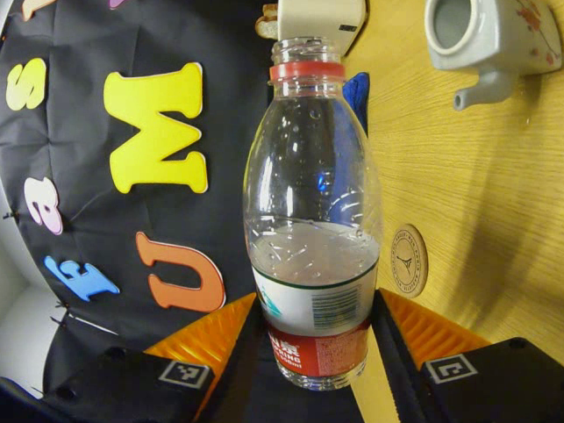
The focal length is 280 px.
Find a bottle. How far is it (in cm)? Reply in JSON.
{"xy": [311, 187], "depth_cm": 9.5}
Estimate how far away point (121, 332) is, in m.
0.708
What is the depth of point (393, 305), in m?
0.118
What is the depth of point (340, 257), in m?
0.099
